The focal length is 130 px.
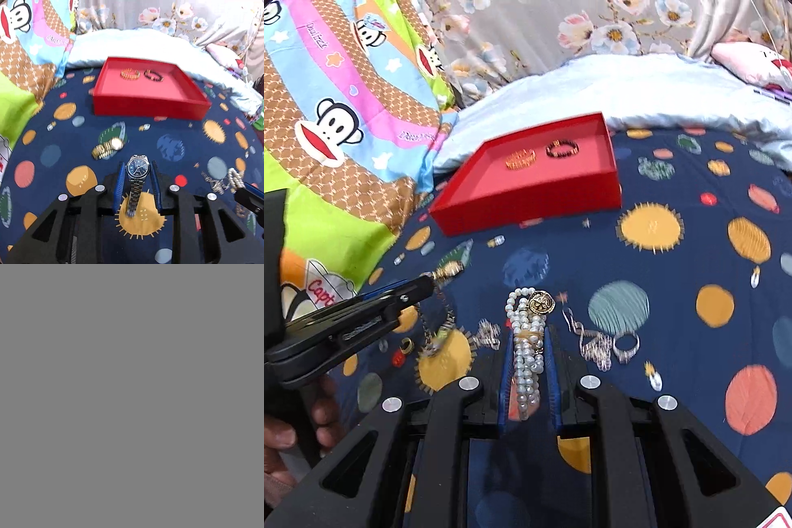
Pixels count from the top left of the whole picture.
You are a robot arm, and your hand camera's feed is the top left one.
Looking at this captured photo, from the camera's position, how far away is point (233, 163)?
194 millimetres

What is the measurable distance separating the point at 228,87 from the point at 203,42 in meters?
0.81

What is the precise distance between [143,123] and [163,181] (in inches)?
6.25

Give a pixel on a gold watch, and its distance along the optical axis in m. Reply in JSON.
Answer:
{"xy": [107, 148], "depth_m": 0.186}

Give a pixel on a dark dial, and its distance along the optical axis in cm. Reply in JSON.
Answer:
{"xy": [138, 168], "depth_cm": 11.2}

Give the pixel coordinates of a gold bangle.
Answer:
(130, 73)

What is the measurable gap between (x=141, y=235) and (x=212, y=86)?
56.2 cm

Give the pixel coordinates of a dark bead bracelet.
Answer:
[154, 75]

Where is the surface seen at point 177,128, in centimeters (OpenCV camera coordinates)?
(9.1, -0.8, 23.8)

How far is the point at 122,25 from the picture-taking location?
811mm

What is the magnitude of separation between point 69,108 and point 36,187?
172 mm

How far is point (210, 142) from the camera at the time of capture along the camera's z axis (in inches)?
8.82

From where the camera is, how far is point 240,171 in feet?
0.60

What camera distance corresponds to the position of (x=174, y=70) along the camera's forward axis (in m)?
0.39

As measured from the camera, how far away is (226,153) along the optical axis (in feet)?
0.69

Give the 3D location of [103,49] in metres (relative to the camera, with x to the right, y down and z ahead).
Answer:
(-0.122, -0.333, 0.420)

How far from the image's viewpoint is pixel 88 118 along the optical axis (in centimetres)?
22.9

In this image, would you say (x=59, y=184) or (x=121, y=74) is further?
(x=121, y=74)

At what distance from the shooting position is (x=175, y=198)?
67 mm

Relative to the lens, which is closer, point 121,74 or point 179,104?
point 179,104

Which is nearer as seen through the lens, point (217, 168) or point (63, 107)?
point (217, 168)

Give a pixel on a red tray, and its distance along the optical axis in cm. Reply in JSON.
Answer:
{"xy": [153, 109], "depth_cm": 23.3}
